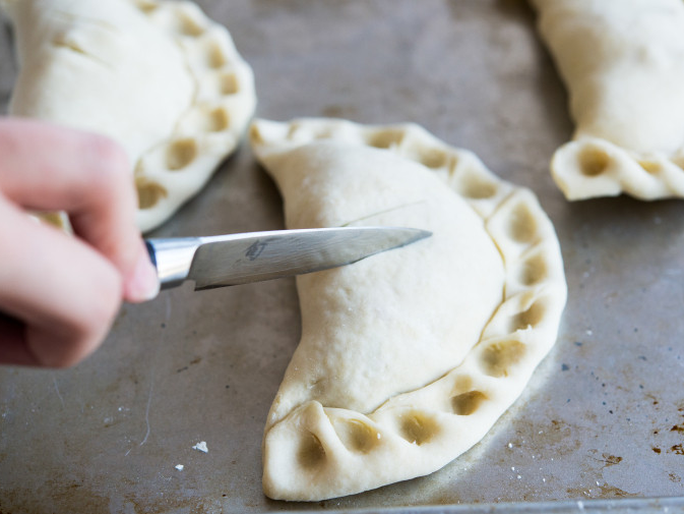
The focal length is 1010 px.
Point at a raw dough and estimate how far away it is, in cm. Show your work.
Position in the image: (402, 305)
Edges: (378, 486), (430, 134)
Size in pixels = √((430 − 378)² + (486 − 134)²) = 356 px
True size ≈ 13.8 cm
Distance = focal length × true size / size in pixels = 1010 × 13.8 / 356 = 39.2 cm
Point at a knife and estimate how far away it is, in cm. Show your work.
Position in the image: (269, 253)
Edges: (156, 266), (430, 233)
Size in pixels = √((430 − 156)² + (266 − 233)²) = 276 px
True size ≈ 9.9 cm
Distance = focal length × true size / size in pixels = 1010 × 9.9 / 276 = 36.2 cm
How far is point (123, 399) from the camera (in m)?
0.397
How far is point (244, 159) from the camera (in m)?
0.485
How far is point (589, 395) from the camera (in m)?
0.393
